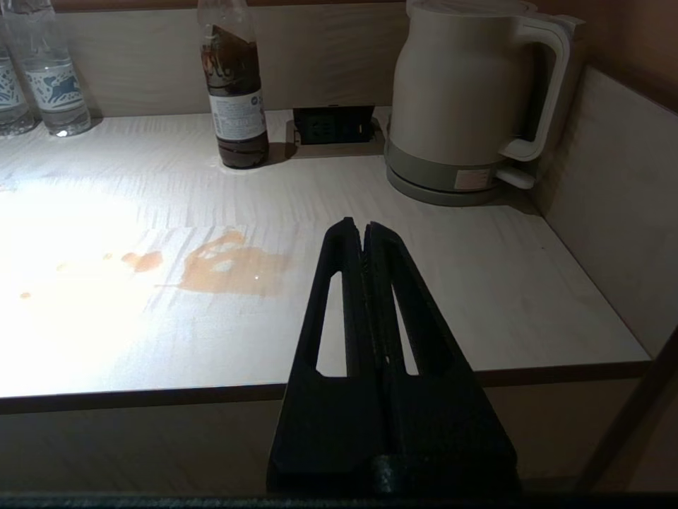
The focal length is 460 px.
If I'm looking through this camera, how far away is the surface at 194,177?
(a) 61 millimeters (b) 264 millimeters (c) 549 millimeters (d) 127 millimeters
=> (c) 549 millimeters
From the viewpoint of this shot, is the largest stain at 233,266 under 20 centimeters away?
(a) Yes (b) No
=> (b) No
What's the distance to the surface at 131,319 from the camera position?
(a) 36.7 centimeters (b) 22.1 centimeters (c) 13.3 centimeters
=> (a) 36.7 centimeters
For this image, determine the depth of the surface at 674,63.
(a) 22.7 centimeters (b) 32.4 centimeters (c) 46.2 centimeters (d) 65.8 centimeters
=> (b) 32.4 centimeters
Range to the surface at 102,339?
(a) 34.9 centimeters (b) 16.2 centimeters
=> (a) 34.9 centimeters
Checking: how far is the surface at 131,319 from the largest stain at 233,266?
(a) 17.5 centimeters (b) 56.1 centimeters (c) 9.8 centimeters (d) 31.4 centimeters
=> (c) 9.8 centimeters
